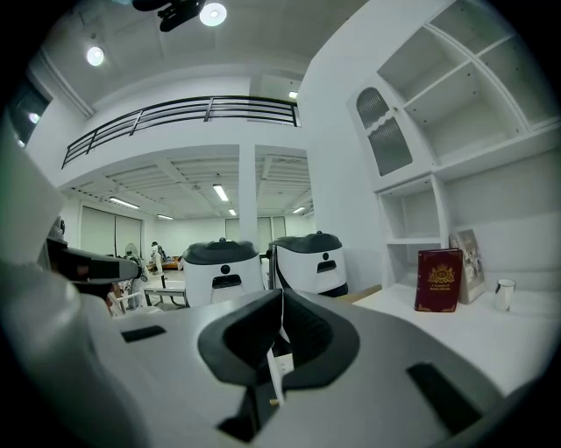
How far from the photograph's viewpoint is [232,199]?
183.25 inches

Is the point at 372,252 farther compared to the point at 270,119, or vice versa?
the point at 270,119

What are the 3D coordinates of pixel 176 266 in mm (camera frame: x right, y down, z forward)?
(-5360, 2218, 5467)

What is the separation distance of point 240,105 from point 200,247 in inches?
107.86

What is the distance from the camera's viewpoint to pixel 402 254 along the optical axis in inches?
23.36

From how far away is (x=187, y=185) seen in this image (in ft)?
9.67

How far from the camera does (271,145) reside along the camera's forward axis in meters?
1.81

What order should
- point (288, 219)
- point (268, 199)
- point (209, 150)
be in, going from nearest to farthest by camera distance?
1. point (209, 150)
2. point (268, 199)
3. point (288, 219)

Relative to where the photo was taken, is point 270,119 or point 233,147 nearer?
point 233,147

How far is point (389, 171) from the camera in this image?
50.5 centimetres

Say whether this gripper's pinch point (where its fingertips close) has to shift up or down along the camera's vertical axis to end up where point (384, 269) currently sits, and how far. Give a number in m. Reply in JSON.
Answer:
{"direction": "down", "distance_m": 0.190}

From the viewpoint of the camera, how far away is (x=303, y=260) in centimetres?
89.2

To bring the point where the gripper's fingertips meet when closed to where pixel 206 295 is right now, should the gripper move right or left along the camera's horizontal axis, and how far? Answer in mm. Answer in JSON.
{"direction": "left", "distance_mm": 444}

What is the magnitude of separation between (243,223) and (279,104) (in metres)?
2.58

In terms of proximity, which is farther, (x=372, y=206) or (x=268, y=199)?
(x=268, y=199)

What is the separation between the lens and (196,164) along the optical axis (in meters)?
2.34

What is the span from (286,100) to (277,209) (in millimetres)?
4426

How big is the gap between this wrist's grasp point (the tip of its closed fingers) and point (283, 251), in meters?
0.91

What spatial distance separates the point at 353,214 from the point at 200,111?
299.3 cm

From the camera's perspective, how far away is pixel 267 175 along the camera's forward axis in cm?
315.6

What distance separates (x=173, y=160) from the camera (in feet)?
6.68

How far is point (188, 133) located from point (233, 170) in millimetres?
1379

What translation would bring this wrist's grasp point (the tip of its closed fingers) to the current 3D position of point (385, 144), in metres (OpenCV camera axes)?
(0.510, -0.437, 0.393)

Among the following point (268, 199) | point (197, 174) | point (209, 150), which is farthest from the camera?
point (268, 199)

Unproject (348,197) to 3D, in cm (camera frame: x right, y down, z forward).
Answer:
(62.2, -24.1, 117.3)

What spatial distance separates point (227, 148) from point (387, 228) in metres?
2.10

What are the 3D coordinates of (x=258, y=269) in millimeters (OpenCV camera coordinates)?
(-171, 323, 883)
